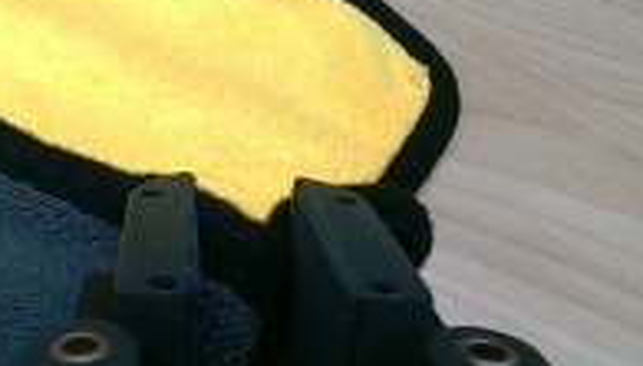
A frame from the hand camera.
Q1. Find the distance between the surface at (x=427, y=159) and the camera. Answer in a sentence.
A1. The surface at (x=427, y=159) is at a depth of 19.4cm.

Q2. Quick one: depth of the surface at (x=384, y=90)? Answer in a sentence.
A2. In camera coordinates, the surface at (x=384, y=90) has a depth of 20.4cm.

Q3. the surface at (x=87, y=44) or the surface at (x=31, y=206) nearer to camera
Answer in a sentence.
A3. Between the surface at (x=87, y=44) and the surface at (x=31, y=206), the lens is nearest to the surface at (x=31, y=206).

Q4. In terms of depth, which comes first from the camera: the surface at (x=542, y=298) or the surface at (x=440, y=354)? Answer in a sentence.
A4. Between the surface at (x=542, y=298) and the surface at (x=440, y=354), the lens is nearest to the surface at (x=440, y=354).

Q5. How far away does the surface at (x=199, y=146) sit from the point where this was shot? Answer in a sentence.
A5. The range from the camera to the surface at (x=199, y=146) is 18.0cm.

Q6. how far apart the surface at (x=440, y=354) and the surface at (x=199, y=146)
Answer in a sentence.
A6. The vector from the surface at (x=440, y=354) to the surface at (x=199, y=146) has a length of 11.7cm.

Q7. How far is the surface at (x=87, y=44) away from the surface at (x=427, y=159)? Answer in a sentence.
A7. As the crow flies, the surface at (x=87, y=44) to the surface at (x=427, y=159) is 9.7cm.

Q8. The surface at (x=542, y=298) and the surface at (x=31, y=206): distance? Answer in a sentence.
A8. The direct distance between the surface at (x=542, y=298) and the surface at (x=31, y=206) works out to 11.8cm.

